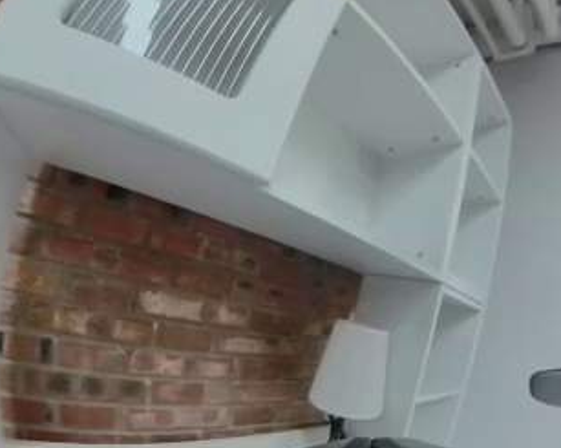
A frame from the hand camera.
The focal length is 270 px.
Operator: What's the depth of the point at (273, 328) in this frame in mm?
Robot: 637 mm
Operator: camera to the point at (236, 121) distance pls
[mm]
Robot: 275 mm
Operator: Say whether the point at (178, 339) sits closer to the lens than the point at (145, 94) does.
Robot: No
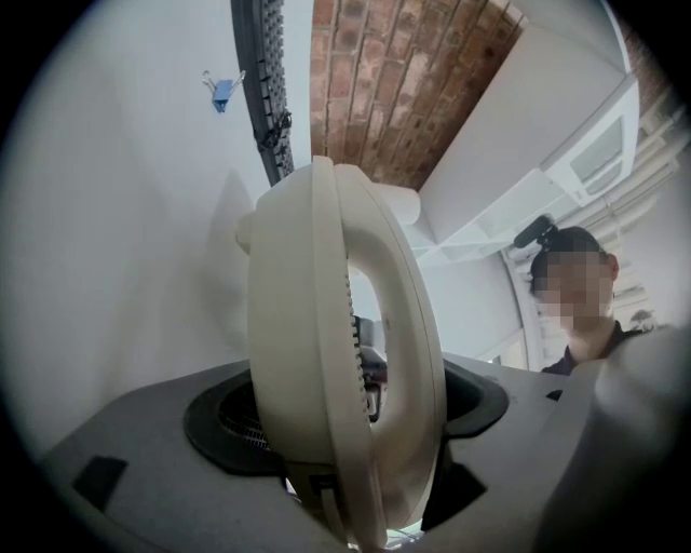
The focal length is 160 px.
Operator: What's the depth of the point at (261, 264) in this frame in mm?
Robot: 82 mm
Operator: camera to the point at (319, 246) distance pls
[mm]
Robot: 76 mm
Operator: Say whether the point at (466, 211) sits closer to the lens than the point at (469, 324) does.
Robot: Yes
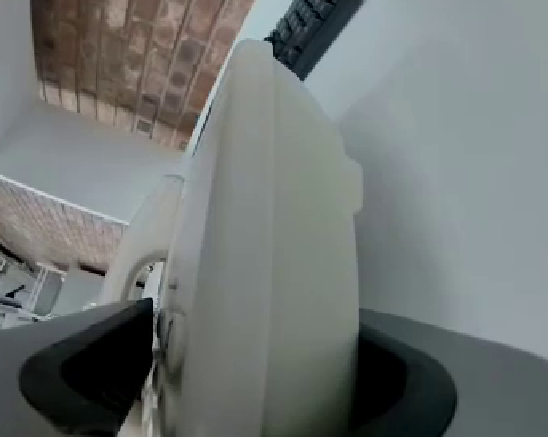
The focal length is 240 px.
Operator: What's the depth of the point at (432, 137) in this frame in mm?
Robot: 121 mm
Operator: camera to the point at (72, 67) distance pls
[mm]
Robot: 402 mm
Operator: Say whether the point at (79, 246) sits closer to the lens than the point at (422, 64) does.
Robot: No
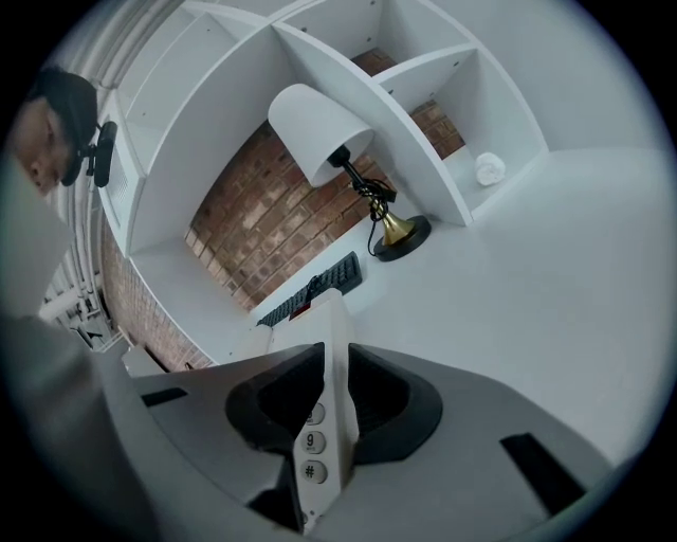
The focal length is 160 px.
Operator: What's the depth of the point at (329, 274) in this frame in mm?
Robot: 402 mm
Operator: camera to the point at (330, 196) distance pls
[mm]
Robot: 492 mm
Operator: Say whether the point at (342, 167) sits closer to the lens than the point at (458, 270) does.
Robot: No
